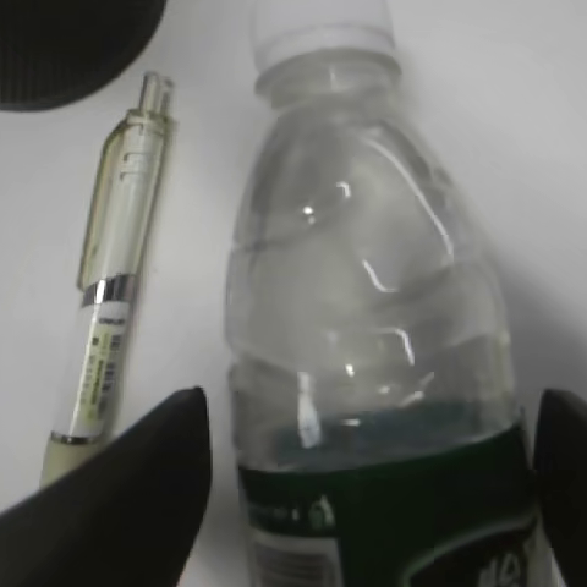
What lateral offset separates the pen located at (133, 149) from the gripper's fingertips?
5.9 centimetres to the left
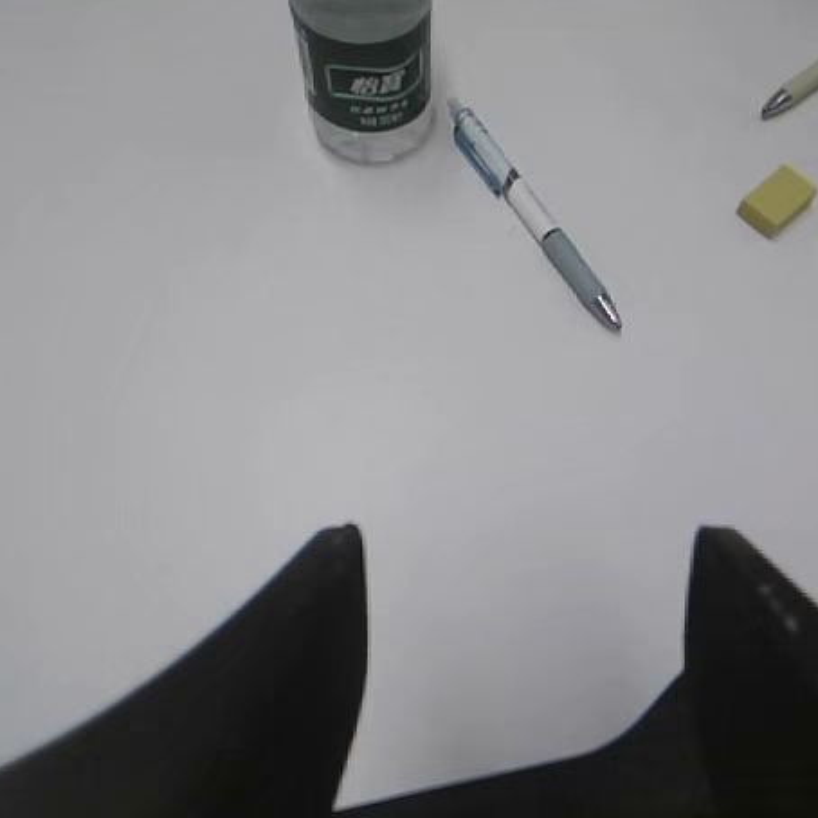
What lateral offset separates the pen located at (478, 146) from the gripper's fingertips?
1.8 centimetres to the left
